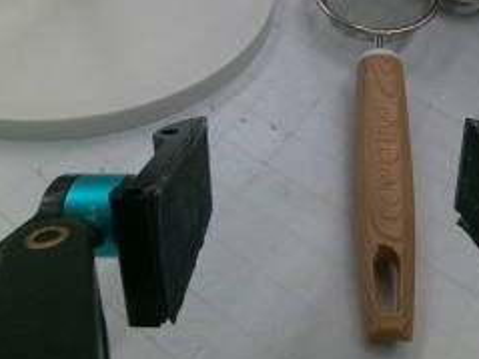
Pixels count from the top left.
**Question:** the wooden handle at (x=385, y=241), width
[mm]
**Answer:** The wooden handle at (x=385, y=241) measures 22 mm across.

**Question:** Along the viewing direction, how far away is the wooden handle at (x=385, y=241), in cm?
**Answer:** Looking through the camera, the wooden handle at (x=385, y=241) is about 15.2 cm away.

